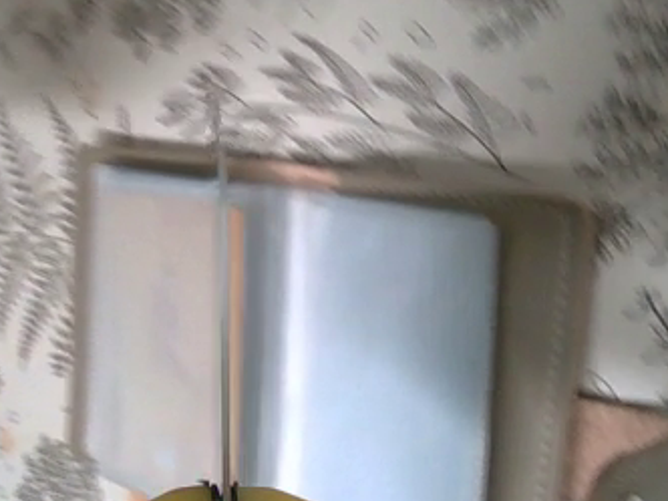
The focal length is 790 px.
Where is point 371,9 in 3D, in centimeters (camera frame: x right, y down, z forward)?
(0.8, -5.6, 18.5)

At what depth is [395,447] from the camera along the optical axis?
18.1 centimetres

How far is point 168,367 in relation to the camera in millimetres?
217

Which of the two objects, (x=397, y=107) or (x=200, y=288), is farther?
(x=200, y=288)

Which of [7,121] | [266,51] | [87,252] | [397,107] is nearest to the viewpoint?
[397,107]

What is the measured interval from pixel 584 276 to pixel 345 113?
0.066 meters

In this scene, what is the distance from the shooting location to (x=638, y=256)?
157 mm

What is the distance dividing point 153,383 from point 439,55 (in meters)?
0.118

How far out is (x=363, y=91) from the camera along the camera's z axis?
188 millimetres

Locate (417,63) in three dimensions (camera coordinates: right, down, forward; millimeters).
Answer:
(18, -42, 180)

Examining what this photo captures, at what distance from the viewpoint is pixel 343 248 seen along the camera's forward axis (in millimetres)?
184

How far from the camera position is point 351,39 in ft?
0.619

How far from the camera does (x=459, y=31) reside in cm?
17.3

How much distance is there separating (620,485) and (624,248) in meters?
0.043

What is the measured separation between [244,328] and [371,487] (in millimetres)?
49

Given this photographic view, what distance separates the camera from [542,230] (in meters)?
0.166

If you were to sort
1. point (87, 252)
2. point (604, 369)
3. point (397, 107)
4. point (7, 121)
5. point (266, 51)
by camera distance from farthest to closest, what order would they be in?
point (7, 121) > point (87, 252) > point (266, 51) > point (397, 107) > point (604, 369)

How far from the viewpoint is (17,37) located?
0.884ft

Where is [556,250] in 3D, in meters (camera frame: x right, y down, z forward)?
(0.044, 0.000, 0.165)

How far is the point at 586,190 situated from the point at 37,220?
189mm

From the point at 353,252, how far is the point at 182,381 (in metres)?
0.066

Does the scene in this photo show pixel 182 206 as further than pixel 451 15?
Yes

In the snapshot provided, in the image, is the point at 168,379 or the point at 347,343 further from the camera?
the point at 168,379
